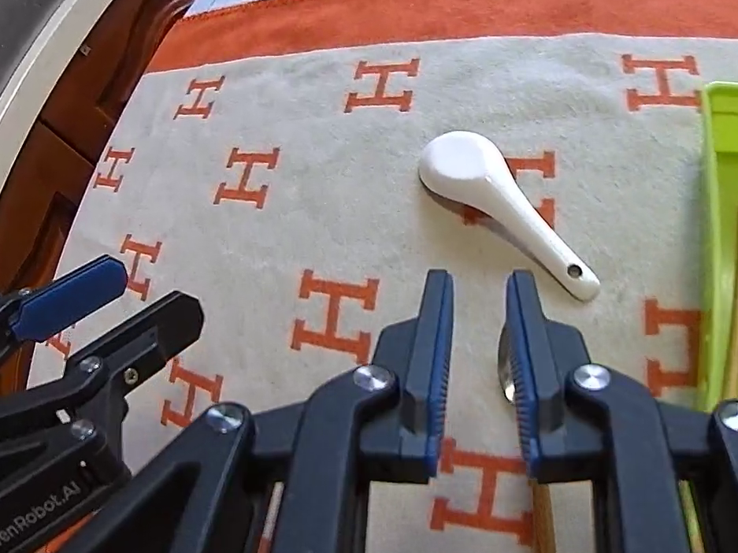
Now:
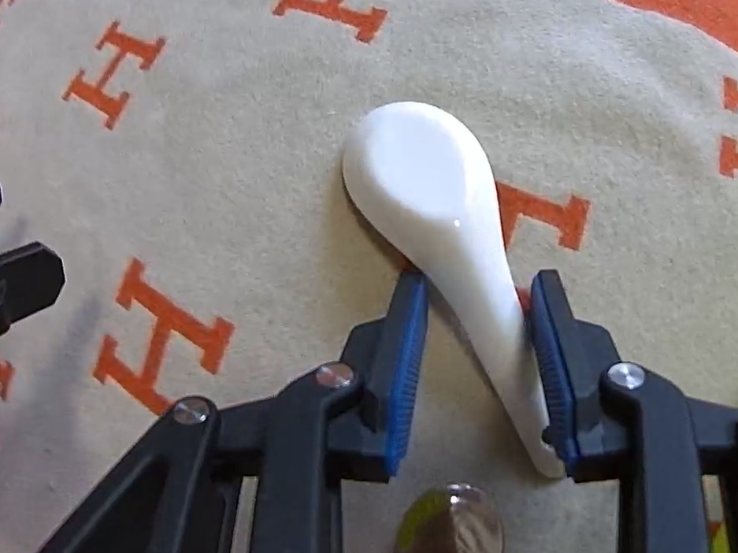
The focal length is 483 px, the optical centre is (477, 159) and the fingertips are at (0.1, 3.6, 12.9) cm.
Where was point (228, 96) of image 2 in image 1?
[337, 164]
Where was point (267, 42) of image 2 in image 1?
[348, 129]
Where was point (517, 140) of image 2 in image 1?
[506, 133]
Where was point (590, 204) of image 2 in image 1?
[554, 152]
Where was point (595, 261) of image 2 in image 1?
[565, 179]
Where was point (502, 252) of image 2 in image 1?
[517, 188]
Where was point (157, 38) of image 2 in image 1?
[272, 149]
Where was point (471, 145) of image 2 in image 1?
[485, 143]
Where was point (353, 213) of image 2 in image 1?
[431, 197]
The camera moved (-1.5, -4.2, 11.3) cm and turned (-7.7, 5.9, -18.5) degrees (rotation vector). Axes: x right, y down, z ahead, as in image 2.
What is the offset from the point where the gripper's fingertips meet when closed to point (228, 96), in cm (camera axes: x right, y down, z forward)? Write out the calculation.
In image 1: (337, 164)
Lens distortion: too large to triangulate
Depth: about 15.6 cm
Right of the camera: about -9.0 cm
Down from the camera: about -2.3 cm
From the fingertips = (right, down, depth) - fingertips = (-9.0, -2.3, 15.6) - (0.1, 3.6, 12.9) = (-9.1, -5.9, 2.7) cm
Would the fingertips close on that exact spot? no
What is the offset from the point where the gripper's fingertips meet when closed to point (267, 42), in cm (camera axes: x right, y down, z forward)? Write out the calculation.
In image 1: (348, 129)
Lens distortion: too large to triangulate
Depth: about 16.6 cm
Right of the camera: about -7.9 cm
Down from the camera: about -4.4 cm
From the fingertips = (right, down, depth) - fingertips = (-7.9, -4.4, 16.6) - (0.1, 3.6, 12.9) = (-8.0, -8.0, 3.7) cm
Would the fingertips close on that exact spot? no
